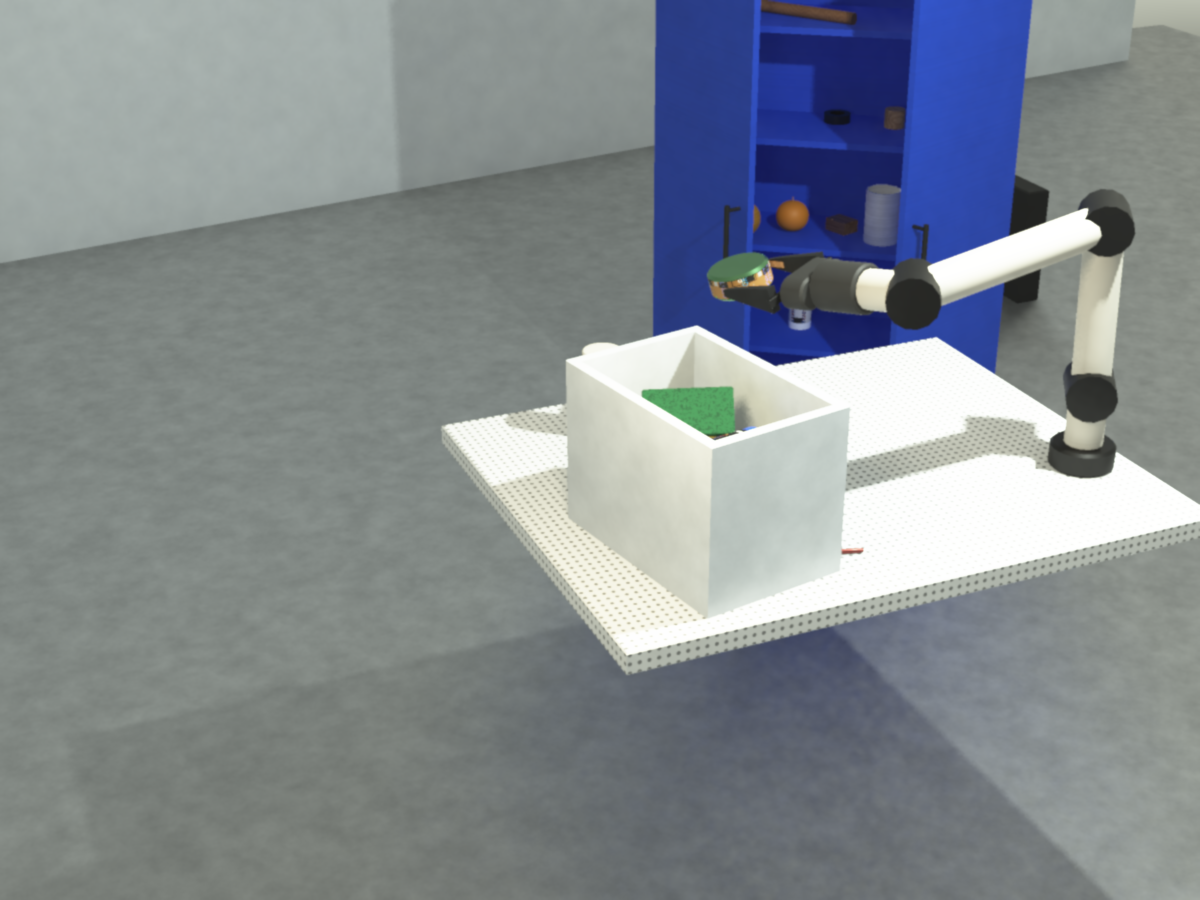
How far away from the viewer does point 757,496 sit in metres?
2.028

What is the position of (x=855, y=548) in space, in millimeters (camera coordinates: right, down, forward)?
(315, 121, 2191)

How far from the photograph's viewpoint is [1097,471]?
2.369m

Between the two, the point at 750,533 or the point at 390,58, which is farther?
the point at 390,58

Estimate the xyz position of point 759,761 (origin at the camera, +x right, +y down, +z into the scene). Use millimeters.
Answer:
(265, 517, 2952)

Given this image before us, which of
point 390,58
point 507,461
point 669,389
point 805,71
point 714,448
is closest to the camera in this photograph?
point 714,448

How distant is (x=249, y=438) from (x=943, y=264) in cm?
227.2

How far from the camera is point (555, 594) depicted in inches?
135.58

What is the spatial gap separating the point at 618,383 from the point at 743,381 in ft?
0.514

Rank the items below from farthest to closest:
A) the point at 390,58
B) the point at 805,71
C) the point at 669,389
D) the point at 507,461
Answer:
the point at 390,58 > the point at 805,71 > the point at 507,461 > the point at 669,389

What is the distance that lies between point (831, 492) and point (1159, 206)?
3.860 metres

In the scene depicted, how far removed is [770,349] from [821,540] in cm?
183.5

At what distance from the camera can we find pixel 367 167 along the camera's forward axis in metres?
5.652

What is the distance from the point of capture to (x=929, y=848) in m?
2.747

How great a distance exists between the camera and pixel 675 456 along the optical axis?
2028mm

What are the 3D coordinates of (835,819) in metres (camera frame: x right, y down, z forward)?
(0.373, 0.585, 2.812)

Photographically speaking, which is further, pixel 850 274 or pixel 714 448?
pixel 850 274

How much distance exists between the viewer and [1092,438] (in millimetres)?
2367

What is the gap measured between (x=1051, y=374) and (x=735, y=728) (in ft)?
5.726

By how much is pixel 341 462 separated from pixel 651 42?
2614 millimetres

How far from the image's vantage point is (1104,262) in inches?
88.94

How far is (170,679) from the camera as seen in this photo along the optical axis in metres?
3.182

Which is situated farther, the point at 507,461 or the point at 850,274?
the point at 507,461
